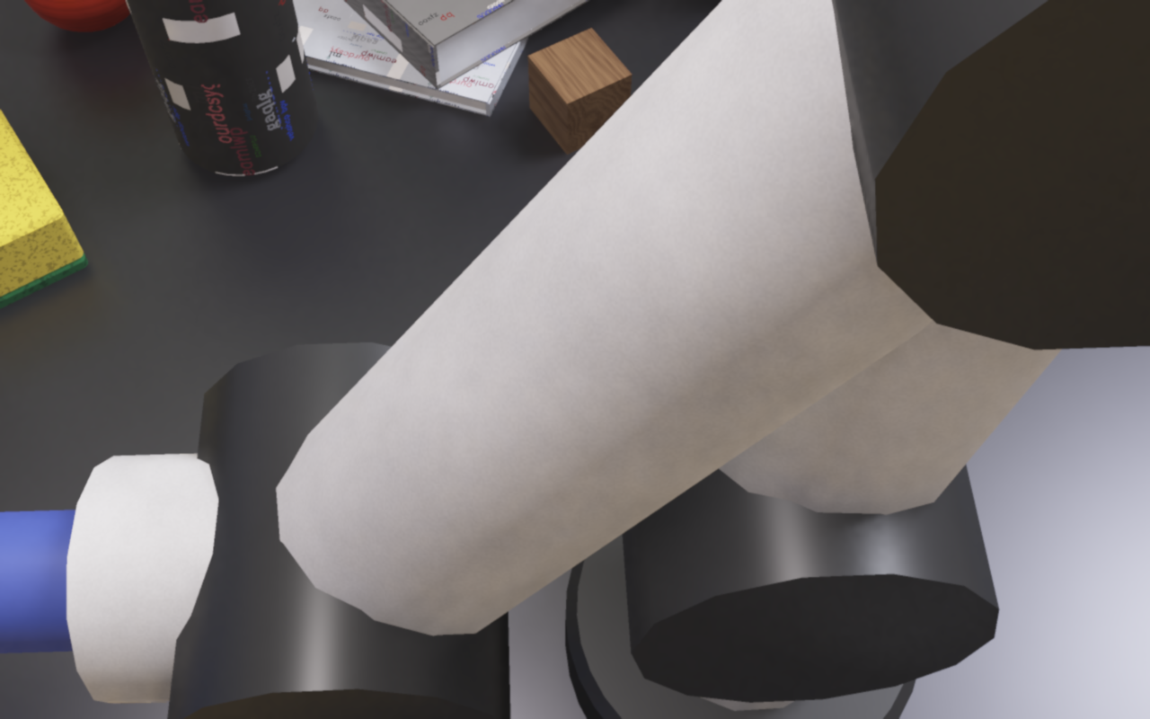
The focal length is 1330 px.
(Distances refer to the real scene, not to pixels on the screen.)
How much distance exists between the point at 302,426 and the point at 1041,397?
321 millimetres

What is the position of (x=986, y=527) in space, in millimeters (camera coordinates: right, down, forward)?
(159, 65, 515)

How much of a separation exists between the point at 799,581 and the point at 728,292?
9.6 cm

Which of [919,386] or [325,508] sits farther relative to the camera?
[325,508]

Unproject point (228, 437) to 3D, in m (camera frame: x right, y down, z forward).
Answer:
(-0.099, 0.022, 0.378)

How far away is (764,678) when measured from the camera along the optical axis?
0.36 metres

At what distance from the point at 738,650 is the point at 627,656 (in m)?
0.11

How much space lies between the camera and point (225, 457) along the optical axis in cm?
37.6

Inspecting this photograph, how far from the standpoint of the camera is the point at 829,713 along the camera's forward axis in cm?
44.1

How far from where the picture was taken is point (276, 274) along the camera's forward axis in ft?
1.89

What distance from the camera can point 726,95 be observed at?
0.750ft

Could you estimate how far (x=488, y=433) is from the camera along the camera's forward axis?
0.939ft

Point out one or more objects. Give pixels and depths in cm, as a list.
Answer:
- cube (577, 88): 59.0 cm

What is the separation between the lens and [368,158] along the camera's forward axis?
2.007ft

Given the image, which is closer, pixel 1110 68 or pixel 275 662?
pixel 1110 68

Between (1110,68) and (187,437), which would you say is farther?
(187,437)

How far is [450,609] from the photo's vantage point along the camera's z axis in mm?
335

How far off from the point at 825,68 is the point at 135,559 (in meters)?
0.24
